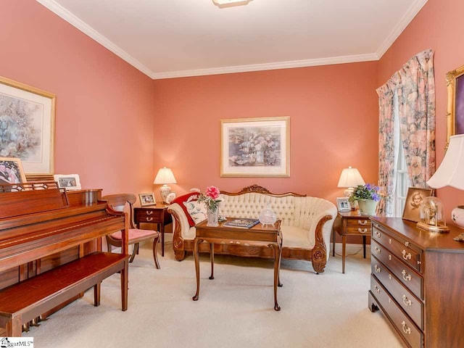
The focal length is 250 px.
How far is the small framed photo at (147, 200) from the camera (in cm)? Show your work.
Edge pixels: (139, 199), (155, 199)
True size ≈ 27.7 cm
Apparent size = 155 - 139 = 16 px
Distance = focal length × true size / apparent size = 250 × 27.7 / 16 = 432.8 cm
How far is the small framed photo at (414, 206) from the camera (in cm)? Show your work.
Edge pixels: (421, 187), (413, 221)
True size ≈ 31.0 cm
Apparent size = √((421 - 413)² + (221 - 187)²) = 35 px
Distance = focal length × true size / apparent size = 250 × 31.0 / 35 = 221.4 cm
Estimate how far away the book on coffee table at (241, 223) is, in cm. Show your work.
Edge pixels: (225, 222), (258, 223)
True size ≈ 36.0 cm
Apparent size = √((258 - 225)² + (223 - 222)²) = 33 px
Distance = focal length × true size / apparent size = 250 × 36.0 / 33 = 272.7 cm
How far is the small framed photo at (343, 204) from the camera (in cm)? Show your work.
Edge pixels: (336, 204), (350, 204)
True size ≈ 20.8 cm
Apparent size = 350 - 336 = 14 px
Distance = focal length × true size / apparent size = 250 × 20.8 / 14 = 371.4 cm
